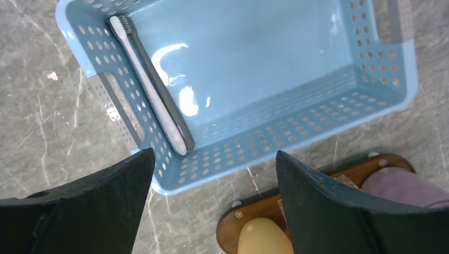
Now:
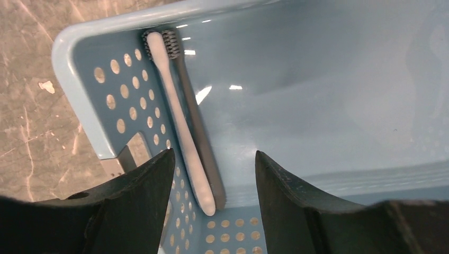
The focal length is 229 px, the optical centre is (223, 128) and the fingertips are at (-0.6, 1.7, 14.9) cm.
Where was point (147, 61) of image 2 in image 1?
[113, 37]
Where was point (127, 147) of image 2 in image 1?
[104, 74]
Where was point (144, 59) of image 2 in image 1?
[111, 36]
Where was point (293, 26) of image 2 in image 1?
out of view
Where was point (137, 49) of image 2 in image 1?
[105, 29]
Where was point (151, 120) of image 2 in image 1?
[121, 71]
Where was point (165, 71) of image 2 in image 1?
[125, 40]
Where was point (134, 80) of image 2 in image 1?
[105, 43]
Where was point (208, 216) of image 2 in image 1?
[182, 155]
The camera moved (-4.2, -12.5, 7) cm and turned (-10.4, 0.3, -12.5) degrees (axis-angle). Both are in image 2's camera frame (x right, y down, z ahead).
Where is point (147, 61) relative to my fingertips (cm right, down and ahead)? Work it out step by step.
Same point in image 1: (113, 37)
Lens distortion: small
Without the rotation = (113, 37) rotated by (10.4, -0.3, 12.5) degrees = (129, -41)
Disparity in y = -41 - 61 = -102 px
Pixels from centre = -41 - 128 = -169 px
Depth = (focal length × move down - pixels from centre × move ahead) / disparity = (229 × (-12.5) - (-169) × 7) / (-102) = (-2862.5 - (-1183)) / (-102) = -1679.5 / (-102) = 16.5 cm
Right of the camera = (x - centre x) × depth / focal length = (147 - 223) × 16.5 / 229 = -5.5 cm
Down from the camera = (y - centre y) × depth / focal length = (61 - 128) × 16.5 / 229 = -4.8 cm
Offset = (right, down, depth) - fingertips = (-5.5, -4.8, 16.5) - (-0.6, 1.7, 14.9) = (-4.9, -6.5, 1.6) cm
Would the fingertips close on that exact spot? no
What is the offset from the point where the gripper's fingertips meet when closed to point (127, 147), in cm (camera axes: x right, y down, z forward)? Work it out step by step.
Same point in image 1: (104, 74)
Lens distortion: small
Without the rotation = (104, 74) rotated by (10.4, -0.3, 12.5) degrees = (114, 0)
Disparity in y = 0 - 147 = -147 px
Pixels from centre = 0 - 128 = -128 px
Depth = (focal length × move down - pixels from centre × move ahead) / disparity = (229 × (-12.5) - (-128) × 7) / (-147) = (-2862.5 - (-896)) / (-147) = -1966.5 / (-147) = 13.4 cm
Right of the camera = (x - centre x) × depth / focal length = (127 - 223) × 13.4 / 229 = -5.6 cm
Down from the camera = (y - centre y) × depth / focal length = (147 - 128) × 13.4 / 229 = 1.1 cm
Offset = (right, down, depth) - fingertips = (-5.6, 1.1, 13.4) - (-0.6, 1.7, 14.9) = (-5.0, -0.6, -1.5) cm
Would the fingertips close on that exact spot? no
